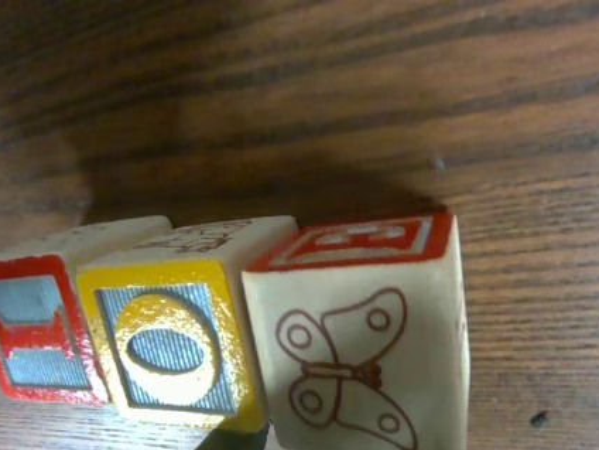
Quick check: is the hand left or right of the red-bordered block at pixel (17, 290) in the frame? -> Right
The location of the red-bordered block at pixel (17, 290): how do I move the butterfly block at pixel (356, 289) there, using the camera's left/right, up/down and forward/back? (in meters) -> 0.060 m left, then 0.002 m down, then 0.022 m forward
